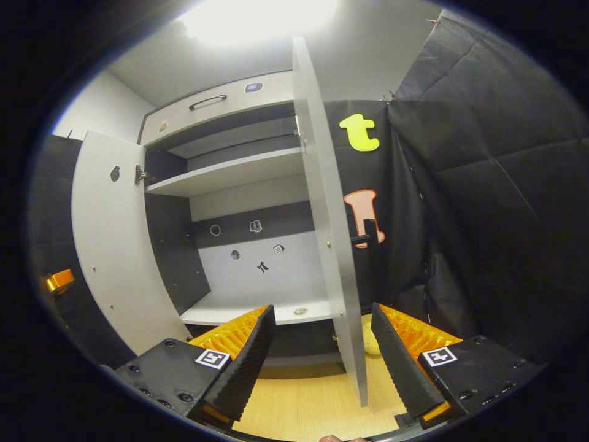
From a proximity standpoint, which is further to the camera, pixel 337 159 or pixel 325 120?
pixel 337 159

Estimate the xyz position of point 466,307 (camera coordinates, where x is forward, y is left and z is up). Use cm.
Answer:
(57.0, -77.1, -45.5)

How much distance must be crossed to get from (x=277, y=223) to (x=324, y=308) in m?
0.334

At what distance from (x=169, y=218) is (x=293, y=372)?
0.741 m

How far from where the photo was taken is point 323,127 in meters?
0.157

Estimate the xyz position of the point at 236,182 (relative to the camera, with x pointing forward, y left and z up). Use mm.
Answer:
(567, 175, 129)

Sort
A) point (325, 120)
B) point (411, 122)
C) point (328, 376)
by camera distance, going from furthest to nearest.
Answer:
point (411, 122), point (328, 376), point (325, 120)

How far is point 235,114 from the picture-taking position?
0.394 meters

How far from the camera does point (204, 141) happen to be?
1.711ft

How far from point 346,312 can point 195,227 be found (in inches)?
25.29

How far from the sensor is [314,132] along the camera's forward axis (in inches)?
6.25

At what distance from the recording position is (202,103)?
0.394 metres

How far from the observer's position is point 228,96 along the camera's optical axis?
1.267ft

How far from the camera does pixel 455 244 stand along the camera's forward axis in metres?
0.618

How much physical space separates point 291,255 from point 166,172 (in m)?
0.511

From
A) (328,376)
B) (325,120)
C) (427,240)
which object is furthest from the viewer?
(427,240)

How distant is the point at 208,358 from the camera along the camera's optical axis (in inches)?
2.50

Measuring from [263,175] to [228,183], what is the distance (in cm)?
11.1

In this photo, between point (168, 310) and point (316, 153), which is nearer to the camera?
point (316, 153)

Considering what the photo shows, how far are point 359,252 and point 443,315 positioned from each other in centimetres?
61.5

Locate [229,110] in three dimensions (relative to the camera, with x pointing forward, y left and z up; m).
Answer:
(0.386, 0.165, 0.292)

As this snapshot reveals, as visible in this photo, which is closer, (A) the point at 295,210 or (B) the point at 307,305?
(B) the point at 307,305

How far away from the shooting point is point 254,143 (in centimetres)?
61.7
